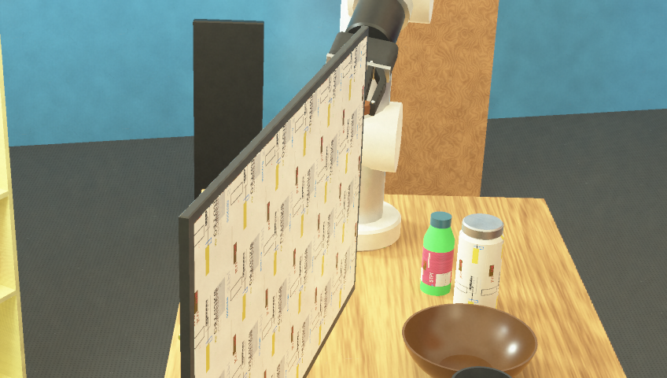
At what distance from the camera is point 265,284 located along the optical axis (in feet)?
3.46

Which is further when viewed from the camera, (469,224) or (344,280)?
(469,224)

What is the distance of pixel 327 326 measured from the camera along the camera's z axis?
133.1 centimetres

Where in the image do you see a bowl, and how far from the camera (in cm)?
(468,339), 153.7 cm

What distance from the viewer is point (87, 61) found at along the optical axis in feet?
14.94

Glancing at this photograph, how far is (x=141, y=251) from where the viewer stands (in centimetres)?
381.8

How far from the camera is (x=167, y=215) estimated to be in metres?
4.08

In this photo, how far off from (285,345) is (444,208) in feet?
2.76

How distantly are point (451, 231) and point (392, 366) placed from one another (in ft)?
0.80

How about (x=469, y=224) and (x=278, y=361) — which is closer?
(x=278, y=361)

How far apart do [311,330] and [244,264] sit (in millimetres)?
293

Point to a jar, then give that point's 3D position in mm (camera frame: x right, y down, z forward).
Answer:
[479, 261], at (194, 96, 1553)

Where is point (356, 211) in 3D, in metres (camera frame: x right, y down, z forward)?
(0.028, 0.027, 1.397)

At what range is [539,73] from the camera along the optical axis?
5099mm

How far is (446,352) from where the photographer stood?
1522mm

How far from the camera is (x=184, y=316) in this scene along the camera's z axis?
87.2cm

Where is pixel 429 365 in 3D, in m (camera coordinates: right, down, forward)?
(0.116, 0.213, 1.414)

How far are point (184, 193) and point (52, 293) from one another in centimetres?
83.8

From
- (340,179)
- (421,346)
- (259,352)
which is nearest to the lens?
(259,352)
